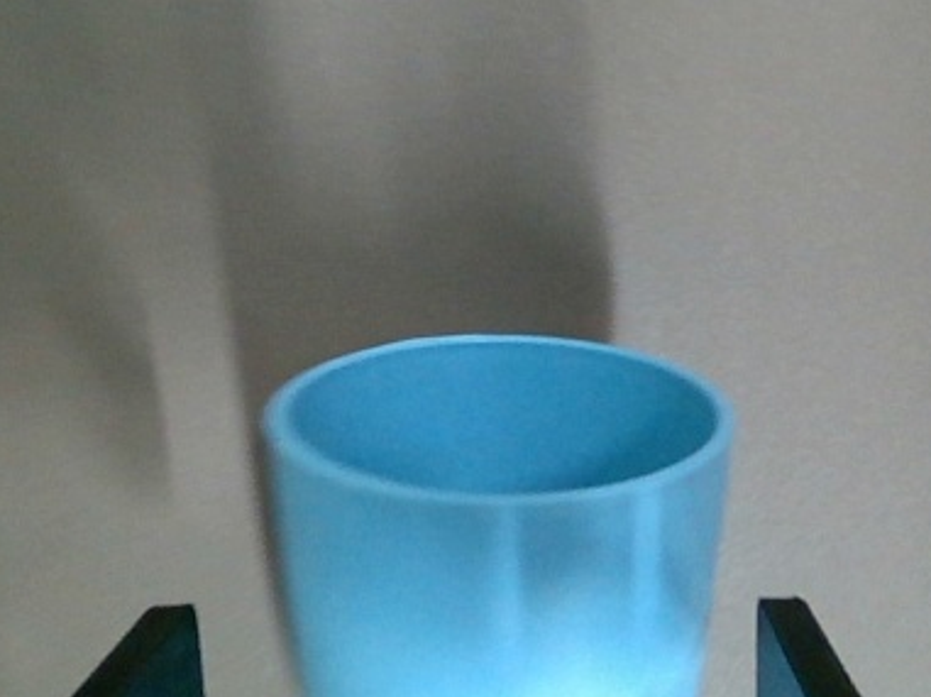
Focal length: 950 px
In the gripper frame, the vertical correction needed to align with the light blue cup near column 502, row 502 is 31 mm up.
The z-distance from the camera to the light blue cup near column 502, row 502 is 132 mm.
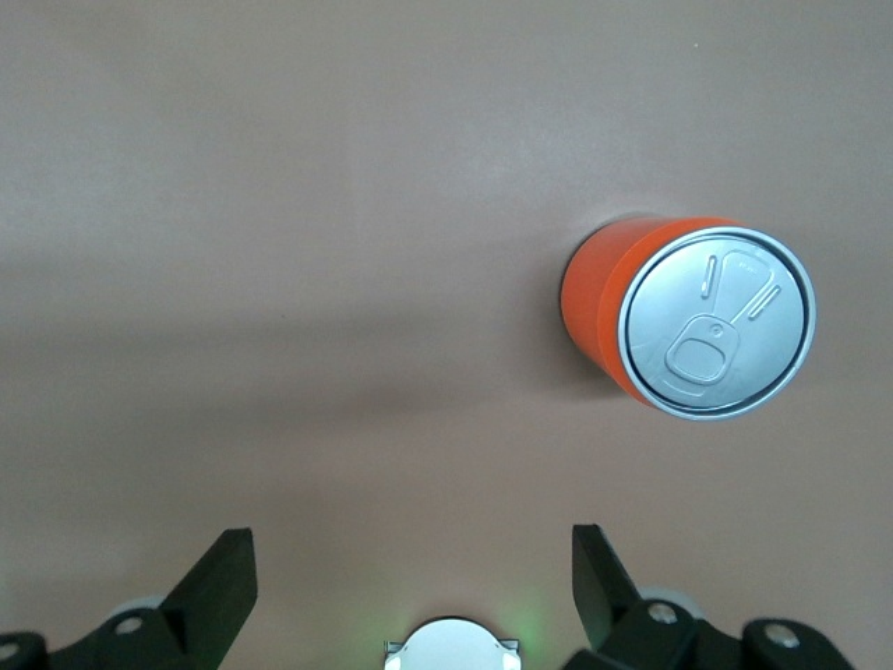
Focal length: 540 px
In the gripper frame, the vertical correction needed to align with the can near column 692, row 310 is 48 mm up.
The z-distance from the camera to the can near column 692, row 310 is 450 mm.
